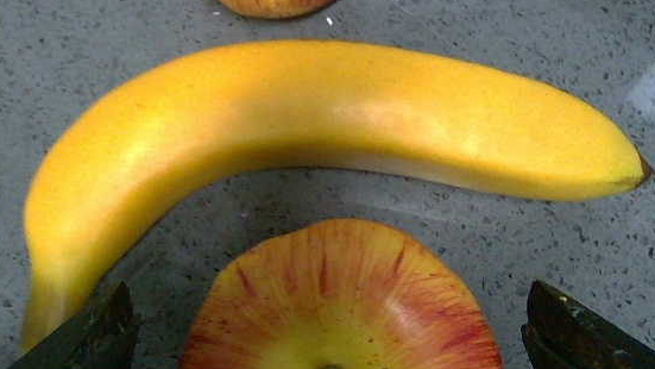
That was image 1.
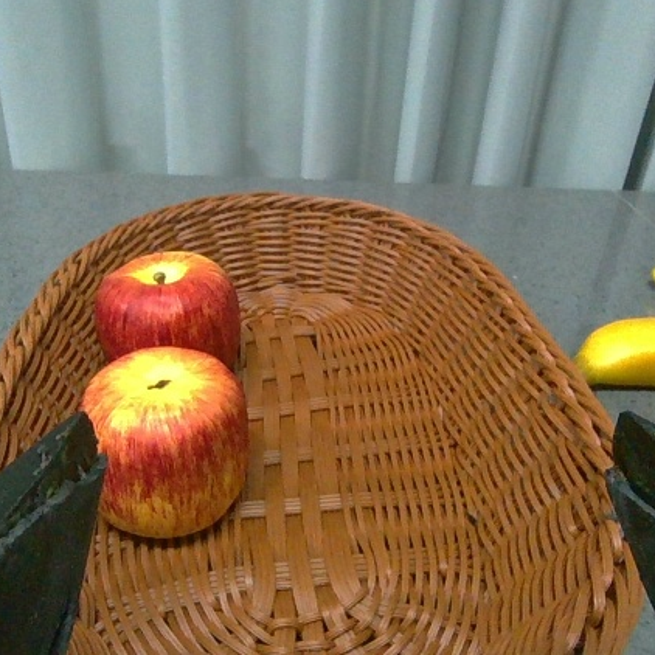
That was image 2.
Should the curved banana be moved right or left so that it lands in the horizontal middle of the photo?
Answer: left
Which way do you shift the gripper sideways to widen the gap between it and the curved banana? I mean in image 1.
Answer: right
